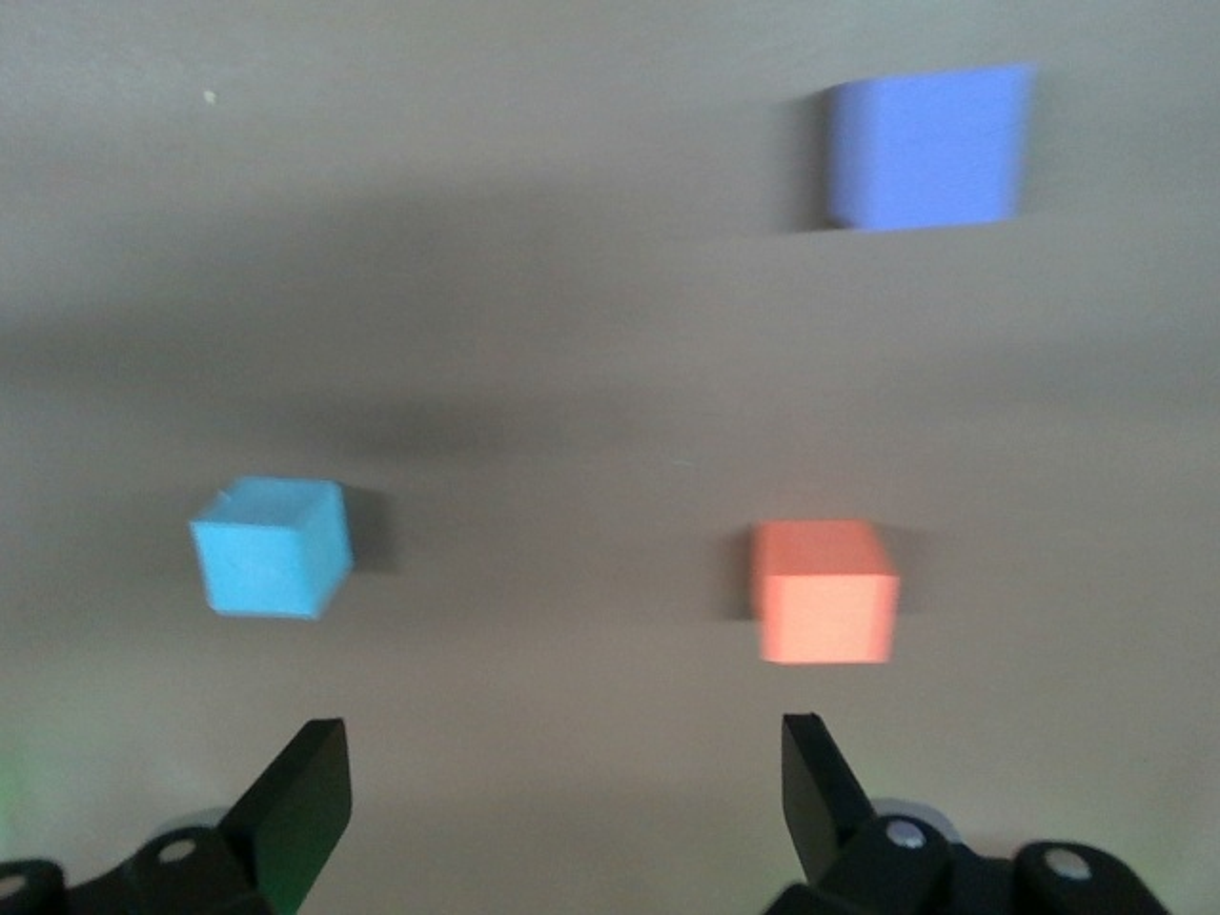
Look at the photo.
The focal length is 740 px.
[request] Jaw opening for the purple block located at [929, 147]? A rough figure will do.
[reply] About 6 cm across.
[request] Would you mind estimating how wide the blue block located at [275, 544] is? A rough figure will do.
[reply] I'd estimate 9 cm.
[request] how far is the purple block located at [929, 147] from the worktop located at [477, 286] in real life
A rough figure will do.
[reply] Looks like 23 cm.
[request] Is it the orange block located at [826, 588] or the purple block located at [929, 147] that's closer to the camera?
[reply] The purple block is nearer.
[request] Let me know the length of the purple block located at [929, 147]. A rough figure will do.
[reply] Around 8 cm long.
